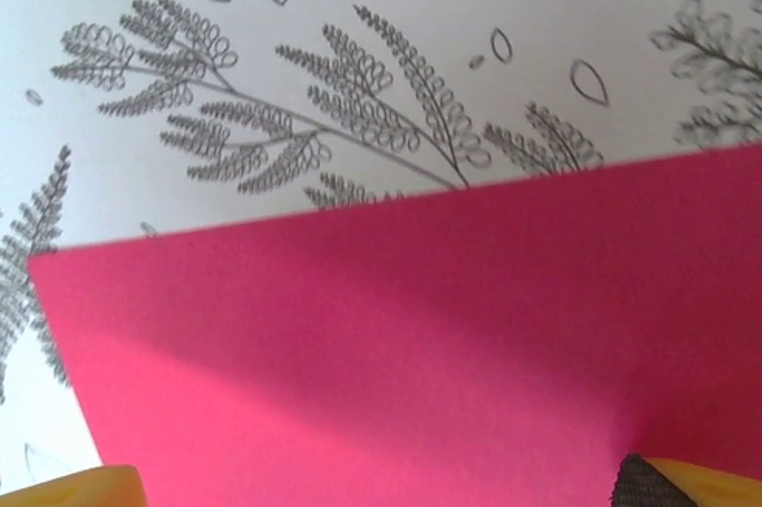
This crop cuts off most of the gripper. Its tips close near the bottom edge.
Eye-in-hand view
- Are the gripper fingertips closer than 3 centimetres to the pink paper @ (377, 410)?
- yes
